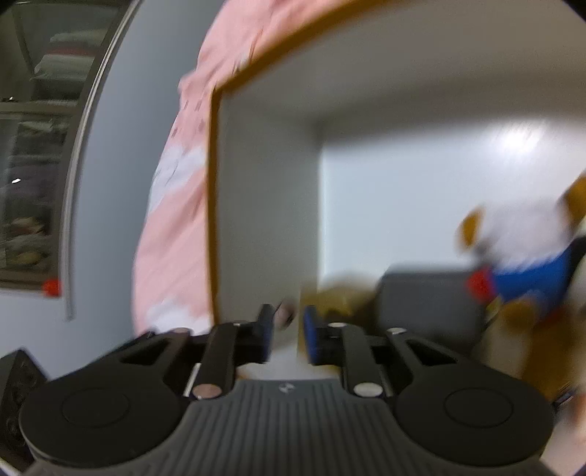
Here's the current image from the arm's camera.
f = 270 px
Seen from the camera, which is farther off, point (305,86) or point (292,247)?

point (292,247)

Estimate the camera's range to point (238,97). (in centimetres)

18.0

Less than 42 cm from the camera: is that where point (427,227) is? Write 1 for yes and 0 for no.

1

